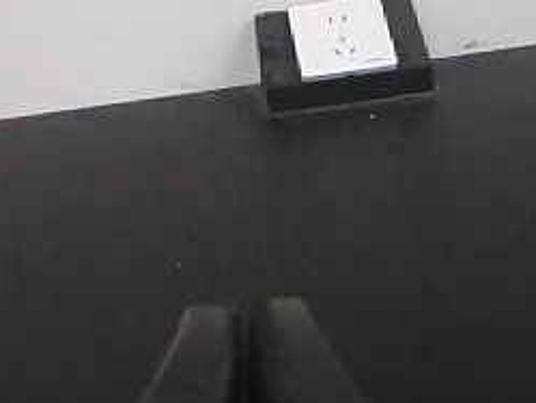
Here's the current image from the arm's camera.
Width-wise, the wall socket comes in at three inches.
